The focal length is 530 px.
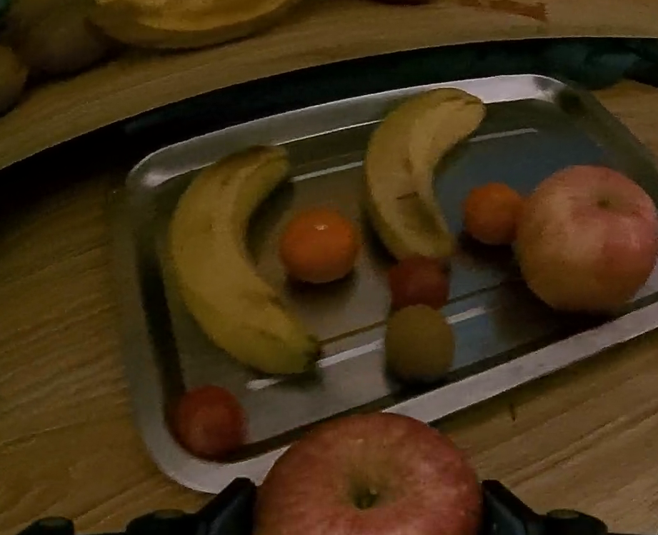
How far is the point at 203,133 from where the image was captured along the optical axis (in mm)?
290

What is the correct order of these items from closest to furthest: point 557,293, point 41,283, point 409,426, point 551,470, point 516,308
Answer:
1. point 409,426
2. point 551,470
3. point 557,293
4. point 516,308
5. point 41,283

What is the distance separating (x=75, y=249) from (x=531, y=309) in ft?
0.78

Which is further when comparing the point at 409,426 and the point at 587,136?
the point at 587,136

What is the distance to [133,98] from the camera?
0.26m

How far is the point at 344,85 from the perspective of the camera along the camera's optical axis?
11.87 inches

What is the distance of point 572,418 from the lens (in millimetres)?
184

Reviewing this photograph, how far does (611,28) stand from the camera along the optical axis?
1.021ft

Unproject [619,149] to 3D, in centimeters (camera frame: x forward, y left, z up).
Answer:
(28.7, -17.6, 8.0)

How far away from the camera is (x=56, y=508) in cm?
17.2

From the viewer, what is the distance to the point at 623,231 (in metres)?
0.18

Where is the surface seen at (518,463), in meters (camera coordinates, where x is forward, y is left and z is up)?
(0.174, -0.069, -0.070)

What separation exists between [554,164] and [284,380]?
200 mm

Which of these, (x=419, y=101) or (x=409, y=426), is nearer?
(x=409, y=426)

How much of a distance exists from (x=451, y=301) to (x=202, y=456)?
0.12 m

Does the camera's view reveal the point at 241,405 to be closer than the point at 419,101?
Yes

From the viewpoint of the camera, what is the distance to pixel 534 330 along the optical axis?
213mm

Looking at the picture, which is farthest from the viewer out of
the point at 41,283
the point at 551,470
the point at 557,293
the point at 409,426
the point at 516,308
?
the point at 41,283

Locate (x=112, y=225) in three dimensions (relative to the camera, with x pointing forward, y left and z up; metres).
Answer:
(0.247, 0.107, 0.024)

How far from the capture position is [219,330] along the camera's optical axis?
19.9 cm

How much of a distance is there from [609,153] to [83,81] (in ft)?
1.04

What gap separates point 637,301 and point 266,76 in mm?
222

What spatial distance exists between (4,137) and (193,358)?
17.3 centimetres
